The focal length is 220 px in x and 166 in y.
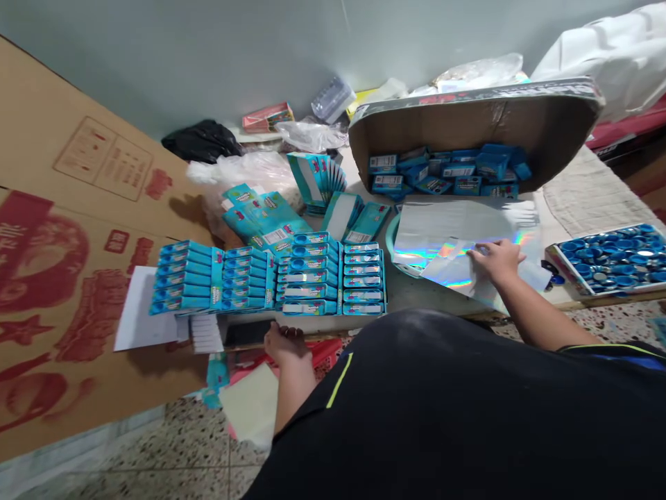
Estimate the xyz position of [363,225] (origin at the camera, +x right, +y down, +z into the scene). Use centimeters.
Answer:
(10.4, -10.8, 72.4)

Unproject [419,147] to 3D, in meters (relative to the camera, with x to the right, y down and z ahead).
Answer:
(0.282, -0.441, 0.680)

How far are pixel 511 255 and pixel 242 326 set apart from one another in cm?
83.4

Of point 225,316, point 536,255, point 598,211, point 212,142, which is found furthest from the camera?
point 212,142

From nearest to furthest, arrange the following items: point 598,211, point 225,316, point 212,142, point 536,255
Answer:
point 536,255 < point 598,211 < point 225,316 < point 212,142

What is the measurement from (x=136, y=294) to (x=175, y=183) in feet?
1.563

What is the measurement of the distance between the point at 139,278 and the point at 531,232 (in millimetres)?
1022

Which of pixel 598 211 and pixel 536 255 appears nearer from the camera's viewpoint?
pixel 536 255

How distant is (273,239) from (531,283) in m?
0.753

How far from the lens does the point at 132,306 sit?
0.616 m

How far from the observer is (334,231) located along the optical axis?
748mm

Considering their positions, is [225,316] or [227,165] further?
[225,316]

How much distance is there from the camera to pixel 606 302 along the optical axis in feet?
1.541

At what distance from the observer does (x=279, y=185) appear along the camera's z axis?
791 mm

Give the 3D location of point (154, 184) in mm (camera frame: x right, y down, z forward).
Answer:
(-529, -264, 738)

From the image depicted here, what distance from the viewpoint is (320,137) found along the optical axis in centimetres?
88.5

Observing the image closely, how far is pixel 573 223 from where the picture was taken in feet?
1.810

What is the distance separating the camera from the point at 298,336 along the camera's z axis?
0.525 m

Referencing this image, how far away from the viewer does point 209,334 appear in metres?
0.730

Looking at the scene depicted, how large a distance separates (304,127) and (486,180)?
706mm

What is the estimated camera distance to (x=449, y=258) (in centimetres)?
53.4

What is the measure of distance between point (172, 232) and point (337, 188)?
0.553 meters

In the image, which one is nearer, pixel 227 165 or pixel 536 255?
pixel 536 255
